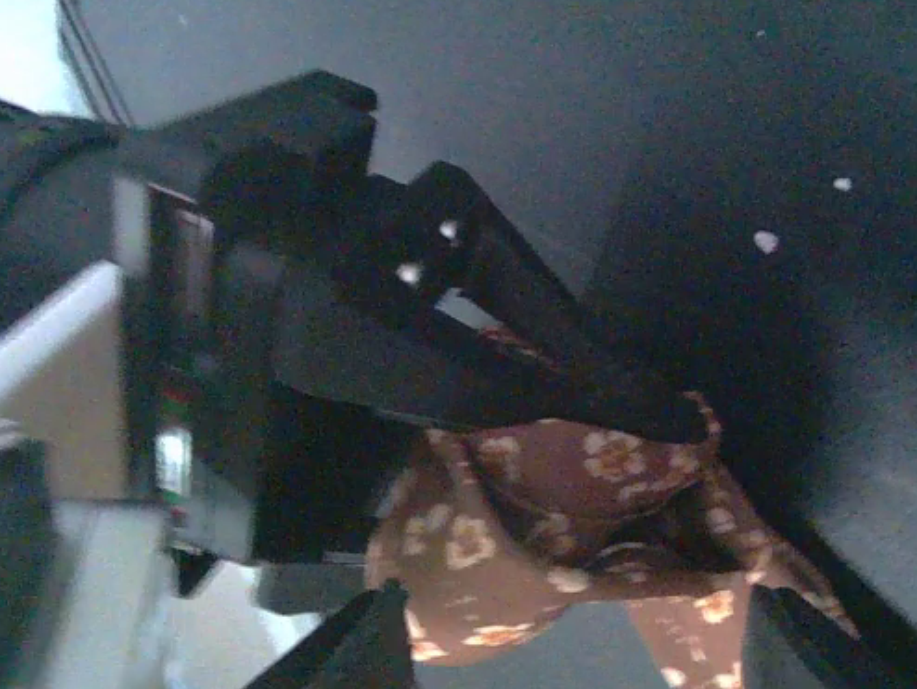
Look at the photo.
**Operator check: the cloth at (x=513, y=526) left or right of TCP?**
left

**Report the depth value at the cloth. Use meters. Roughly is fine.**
approximately 0.12 meters

